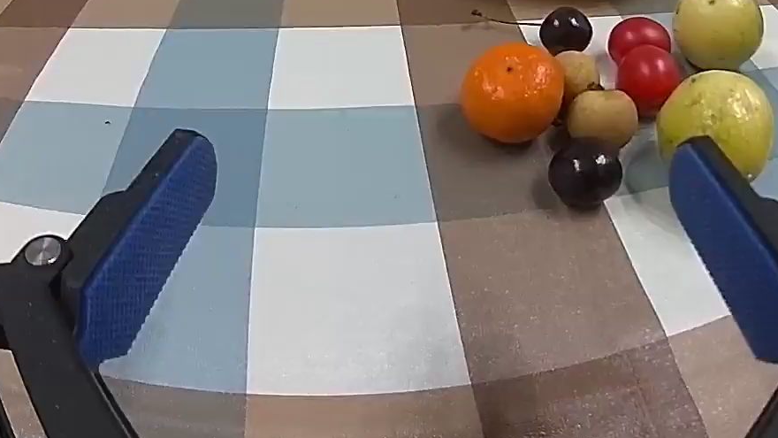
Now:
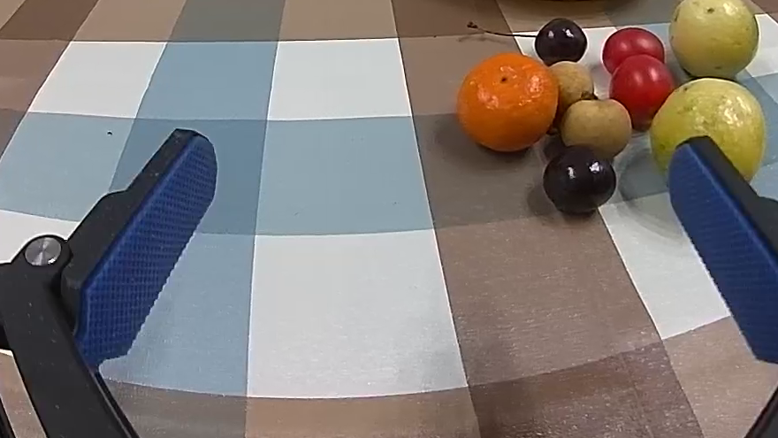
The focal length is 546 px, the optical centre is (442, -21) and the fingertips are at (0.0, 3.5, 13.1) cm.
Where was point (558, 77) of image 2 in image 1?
[564, 67]
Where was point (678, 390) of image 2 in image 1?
[682, 389]
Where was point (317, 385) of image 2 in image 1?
[318, 382]
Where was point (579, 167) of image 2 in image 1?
[585, 160]
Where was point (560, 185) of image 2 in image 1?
[565, 178]
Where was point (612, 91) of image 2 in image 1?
[618, 82]
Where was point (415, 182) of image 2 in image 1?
[418, 174]
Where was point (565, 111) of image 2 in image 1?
[571, 101]
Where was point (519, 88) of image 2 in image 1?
[524, 78]
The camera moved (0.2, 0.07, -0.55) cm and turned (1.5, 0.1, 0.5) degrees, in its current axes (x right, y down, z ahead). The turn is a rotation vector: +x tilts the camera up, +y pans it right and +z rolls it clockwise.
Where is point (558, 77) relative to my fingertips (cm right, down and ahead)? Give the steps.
Same point in image 1: (564, 67)
Lens distortion: small
With the camera's turn undone = (564, 67) rotated by (-1.5, -0.1, -0.5) degrees = (564, 81)
Parallax in x = 564 - 558 = 6 px, too small to triangulate
Depth by eye: about 29.7 cm
Right of the camera: about 6.5 cm
Down from the camera: about 5.5 cm
Offset = (right, down, depth) - fingertips = (6.5, 5.5, 29.7) - (0.0, 3.5, 13.1) = (6.5, 2.0, 16.6) cm
Between the fingers? no
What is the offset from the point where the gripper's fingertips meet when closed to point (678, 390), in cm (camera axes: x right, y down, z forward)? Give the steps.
Same point in image 1: (682, 389)
Lens distortion: significant, but it mostly cancels in the depth
With the camera's turn undone = (682, 389) rotated by (-1.5, -0.1, -0.5) degrees = (689, 409)
Parallax in y = 409 - 390 = 19 px
Pixels from centre = 409 - (-21) = 430 px
Depth = (focal length * move down - pixels from centre * move ahead) / parallax = (546 * 0.07 - 430 * (-0.55)) / 19 = (38.22 - (-236.5)) / 19 = 274.72 / 19 = 14.5 cm
Right of the camera: about 8.8 cm
Down from the camera: about 15.3 cm
Offset = (right, down, depth) - fingertips = (8.8, 15.3, 14.5) - (0.0, 3.5, 13.1) = (8.8, 11.8, 1.4) cm
Between the fingers? no
